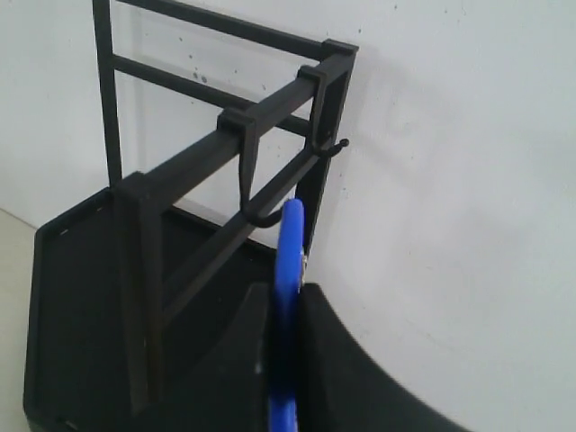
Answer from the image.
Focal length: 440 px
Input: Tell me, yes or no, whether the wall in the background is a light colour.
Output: Yes, the wall is a light, whitish colour.
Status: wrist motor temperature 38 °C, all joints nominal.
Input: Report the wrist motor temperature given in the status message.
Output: 38 °C
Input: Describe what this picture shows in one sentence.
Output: A black rack with rails and curved hooks stands against a pale wall, with a long blue piece rising from the bottom of the view in front of it.
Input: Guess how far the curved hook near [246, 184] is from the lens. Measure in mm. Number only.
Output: 199
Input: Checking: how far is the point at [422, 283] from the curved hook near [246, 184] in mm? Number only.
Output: 247
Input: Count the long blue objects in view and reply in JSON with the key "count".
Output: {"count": 1}
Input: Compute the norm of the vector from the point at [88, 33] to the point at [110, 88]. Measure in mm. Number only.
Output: 64
